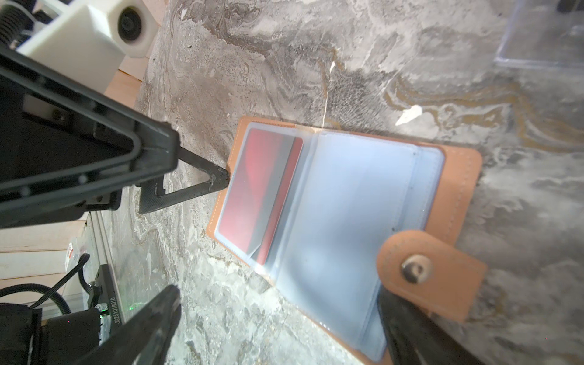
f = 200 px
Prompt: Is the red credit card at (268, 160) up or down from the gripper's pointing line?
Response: Up.

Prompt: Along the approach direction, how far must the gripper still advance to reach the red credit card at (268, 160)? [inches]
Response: 3.1in.

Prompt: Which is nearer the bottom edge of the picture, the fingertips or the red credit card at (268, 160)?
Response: The fingertips.

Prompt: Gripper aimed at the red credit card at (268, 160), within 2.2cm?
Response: Nope.

